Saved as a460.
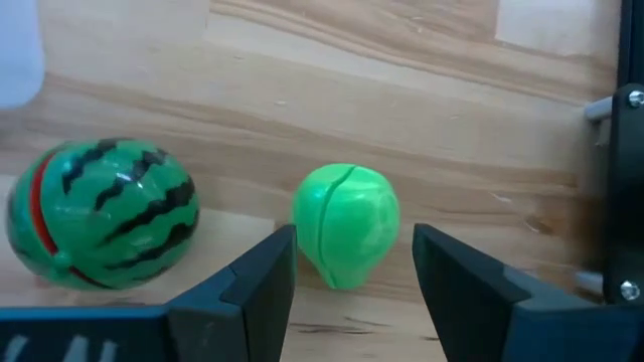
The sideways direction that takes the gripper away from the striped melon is right.
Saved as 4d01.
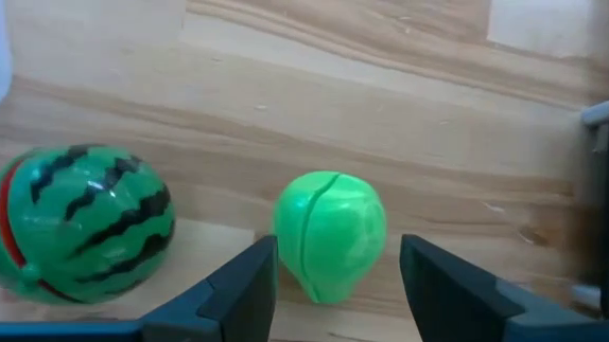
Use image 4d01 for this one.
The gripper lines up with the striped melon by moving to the left.
